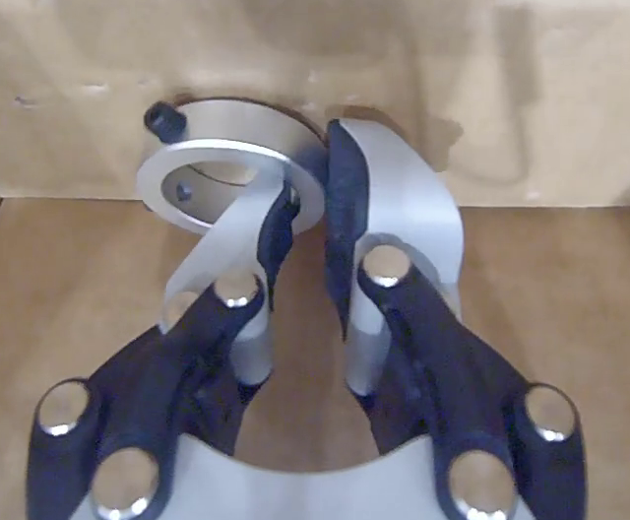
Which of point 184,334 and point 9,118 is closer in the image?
point 184,334

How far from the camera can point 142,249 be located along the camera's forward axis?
0.492 ft

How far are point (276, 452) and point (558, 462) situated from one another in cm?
7.7

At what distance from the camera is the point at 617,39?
85 mm

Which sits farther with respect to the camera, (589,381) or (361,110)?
(589,381)

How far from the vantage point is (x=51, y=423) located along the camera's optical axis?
74 mm

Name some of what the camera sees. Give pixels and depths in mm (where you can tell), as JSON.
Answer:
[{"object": "metal ring", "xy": [232, 120]}, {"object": "small set screw", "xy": [159, 120], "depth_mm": 104}]

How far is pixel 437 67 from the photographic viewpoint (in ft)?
0.309

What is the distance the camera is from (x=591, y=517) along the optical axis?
11.8 cm

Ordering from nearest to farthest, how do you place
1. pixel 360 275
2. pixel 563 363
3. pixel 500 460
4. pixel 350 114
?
1. pixel 500 460
2. pixel 360 275
3. pixel 350 114
4. pixel 563 363

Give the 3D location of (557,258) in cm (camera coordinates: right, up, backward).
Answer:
(7.2, 0.0, -14.1)

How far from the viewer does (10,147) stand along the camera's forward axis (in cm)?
13.0

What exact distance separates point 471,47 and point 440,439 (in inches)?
2.80

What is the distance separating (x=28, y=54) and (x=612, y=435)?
167 millimetres

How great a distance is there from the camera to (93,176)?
14.2cm

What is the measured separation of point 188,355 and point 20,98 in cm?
8.1

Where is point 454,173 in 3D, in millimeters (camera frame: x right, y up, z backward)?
(39, 24, -132)

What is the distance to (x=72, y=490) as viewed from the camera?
70mm
